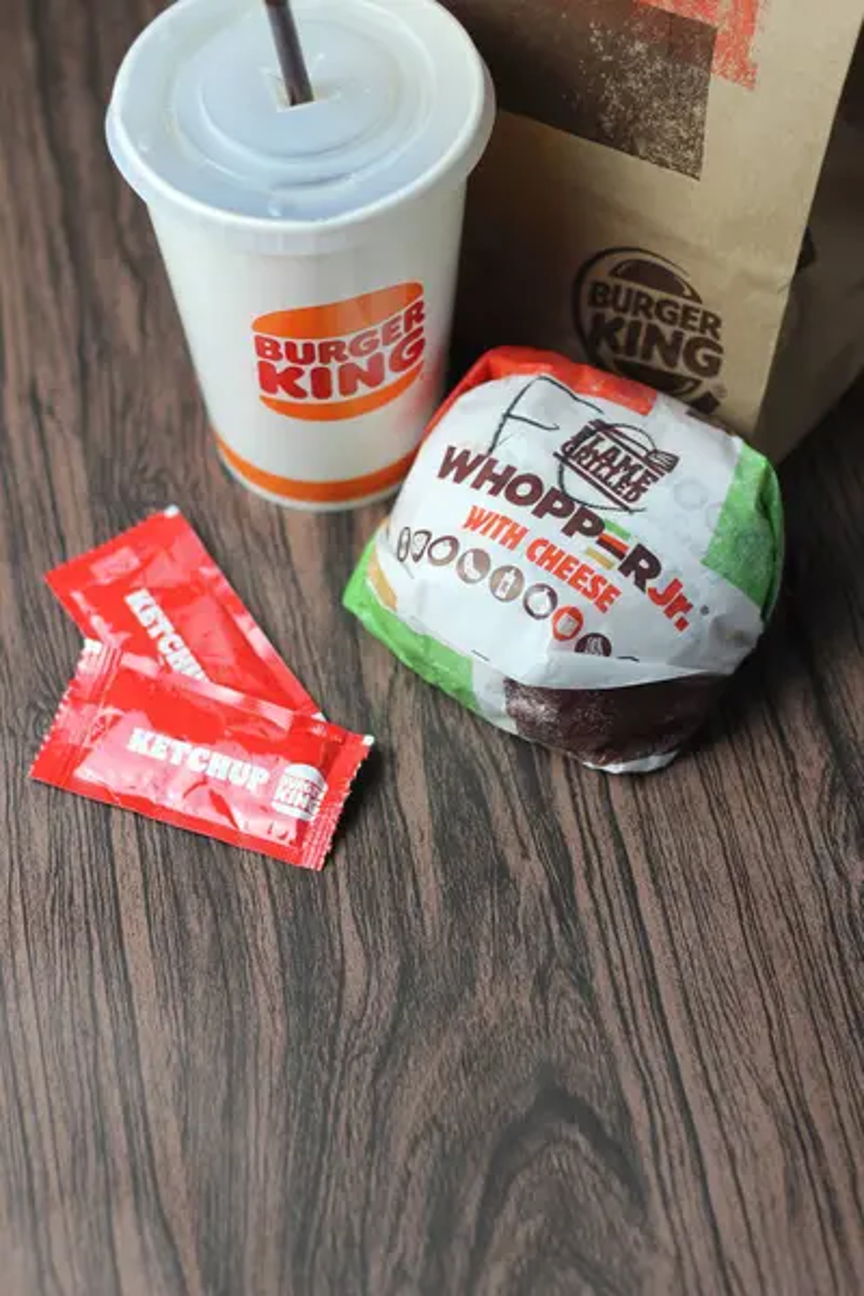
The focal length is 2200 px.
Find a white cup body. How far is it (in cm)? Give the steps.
Pixel: (320, 351)
Opposite edges: (238, 476), (463, 182)
Size in pixels = √((463 - 238)² + (476 - 182)²) = 370 px
True size ≈ 9.3 cm
Depth = focal length × true size / size in pixels = 2200 × 9.3 / 370 = 55.3 cm
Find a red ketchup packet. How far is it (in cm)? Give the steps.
Pixel: (199, 757)
Opposite edges: (57, 713), (342, 800)
Size in pixels = √((342 - 57)² + (800 - 713)²) = 298 px
True size ≈ 7.6 cm
Depth = focal length × true size / size in pixels = 2200 × 7.6 / 298 = 56.1 cm
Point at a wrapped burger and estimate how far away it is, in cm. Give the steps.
Pixel: (575, 560)
Opposite edges: (411, 474), (748, 651)
Size in pixels = √((748 - 411)² + (651 - 474)²) = 381 px
True size ≈ 9.4 cm
Depth = focal length × true size / size in pixels = 2200 × 9.4 / 381 = 54.3 cm
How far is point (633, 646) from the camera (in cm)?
53.4
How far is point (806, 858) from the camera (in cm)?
55.2
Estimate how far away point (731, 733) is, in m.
0.57
